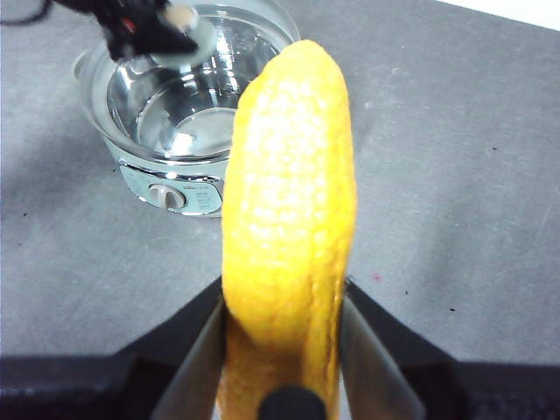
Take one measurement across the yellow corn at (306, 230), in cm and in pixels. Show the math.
Actual size ≈ 3.4 cm
Endpoints: (222, 228), (353, 232)
Apparent size = √((353 − 222)² + (232 − 228)²) = 131 px
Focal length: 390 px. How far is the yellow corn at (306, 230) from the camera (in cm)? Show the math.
Distance = focal length × actual size / apparent size = 390 × 3.4 / 131 = 10.1 cm
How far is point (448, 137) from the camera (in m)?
0.563
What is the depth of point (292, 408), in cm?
8.8
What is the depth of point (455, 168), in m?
0.540
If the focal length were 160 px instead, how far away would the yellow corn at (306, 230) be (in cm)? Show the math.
Distance = focal length × actual size / apparent size = 160 × 3.4 / 131 = 4.2 cm
